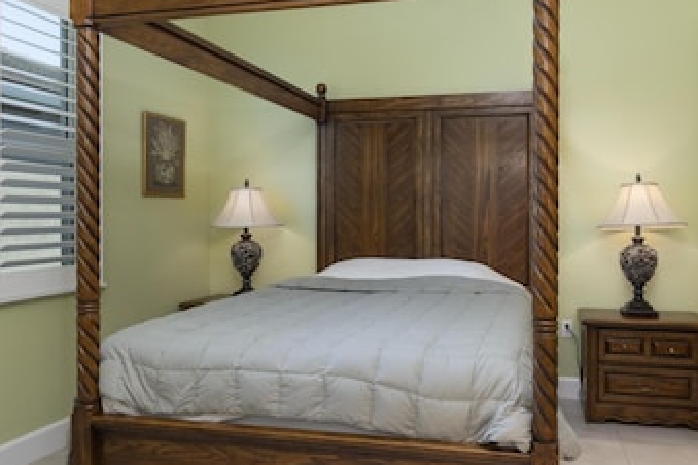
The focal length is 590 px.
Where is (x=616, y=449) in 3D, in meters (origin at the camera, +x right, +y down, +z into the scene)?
(1.31, 1.05, 2.83)

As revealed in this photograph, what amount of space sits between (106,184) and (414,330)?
2.13m

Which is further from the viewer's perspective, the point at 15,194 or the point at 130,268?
the point at 130,268

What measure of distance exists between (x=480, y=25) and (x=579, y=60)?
669 mm

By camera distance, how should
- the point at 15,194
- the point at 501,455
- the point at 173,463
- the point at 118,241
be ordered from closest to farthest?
the point at 501,455 < the point at 173,463 < the point at 15,194 < the point at 118,241

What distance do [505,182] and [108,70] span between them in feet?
7.80

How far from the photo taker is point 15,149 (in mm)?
2731

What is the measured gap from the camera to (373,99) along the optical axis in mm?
3889

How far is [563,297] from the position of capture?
12.0 feet

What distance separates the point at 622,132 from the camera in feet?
11.4

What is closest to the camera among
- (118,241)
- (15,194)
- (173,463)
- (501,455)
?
(501,455)

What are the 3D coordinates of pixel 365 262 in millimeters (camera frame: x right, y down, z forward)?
(115, 180, 3675)

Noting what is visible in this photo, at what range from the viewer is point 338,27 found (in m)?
4.08

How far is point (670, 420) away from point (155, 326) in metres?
2.62

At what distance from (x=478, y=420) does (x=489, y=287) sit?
155 centimetres

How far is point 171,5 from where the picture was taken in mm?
1855

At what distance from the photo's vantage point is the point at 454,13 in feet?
12.5

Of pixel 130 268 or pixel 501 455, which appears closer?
pixel 501 455

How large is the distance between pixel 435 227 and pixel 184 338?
2.12 metres

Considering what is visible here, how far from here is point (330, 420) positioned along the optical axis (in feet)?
5.77

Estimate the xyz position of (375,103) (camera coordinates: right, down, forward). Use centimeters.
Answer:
(19, -85, 388)

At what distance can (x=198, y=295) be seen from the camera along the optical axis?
4264 mm
